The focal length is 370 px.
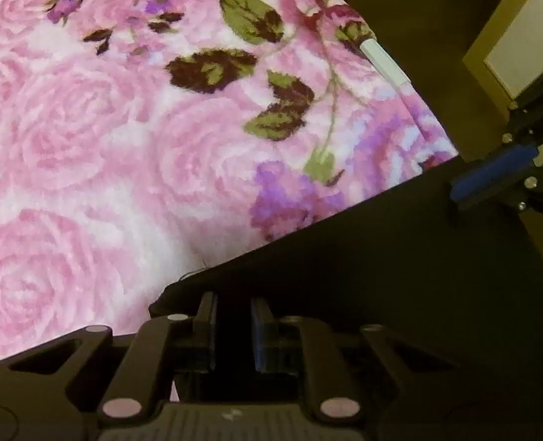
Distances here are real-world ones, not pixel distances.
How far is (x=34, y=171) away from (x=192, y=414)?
221 mm

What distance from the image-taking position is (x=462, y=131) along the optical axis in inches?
38.78

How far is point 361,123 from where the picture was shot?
24.6cm

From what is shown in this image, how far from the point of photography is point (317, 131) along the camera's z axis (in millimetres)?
241

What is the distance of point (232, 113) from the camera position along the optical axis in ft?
0.779

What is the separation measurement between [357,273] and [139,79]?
19.5 centimetres

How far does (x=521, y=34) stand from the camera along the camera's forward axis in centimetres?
77.6

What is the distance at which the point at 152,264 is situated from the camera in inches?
8.05

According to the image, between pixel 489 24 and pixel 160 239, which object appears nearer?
pixel 160 239

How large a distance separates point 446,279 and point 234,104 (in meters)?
0.172

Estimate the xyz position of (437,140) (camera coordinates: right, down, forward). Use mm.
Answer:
(123, -58, 250)

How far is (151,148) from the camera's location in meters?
0.224

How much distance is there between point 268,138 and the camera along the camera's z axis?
0.771 ft

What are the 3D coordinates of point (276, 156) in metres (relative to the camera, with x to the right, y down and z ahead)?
(0.004, -0.040, 0.232)

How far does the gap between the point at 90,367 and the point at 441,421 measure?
0.074 meters

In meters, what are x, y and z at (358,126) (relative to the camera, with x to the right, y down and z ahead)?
(0.061, -0.064, 0.245)

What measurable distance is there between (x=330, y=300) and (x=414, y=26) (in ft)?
4.138

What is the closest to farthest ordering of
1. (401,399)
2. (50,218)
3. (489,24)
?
1. (401,399)
2. (50,218)
3. (489,24)

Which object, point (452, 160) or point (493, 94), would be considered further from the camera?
point (493, 94)

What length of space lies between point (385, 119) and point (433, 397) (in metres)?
0.221

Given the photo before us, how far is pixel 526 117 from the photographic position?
0.185 m

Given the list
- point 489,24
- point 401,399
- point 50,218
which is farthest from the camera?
point 489,24

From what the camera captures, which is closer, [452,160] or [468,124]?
[452,160]
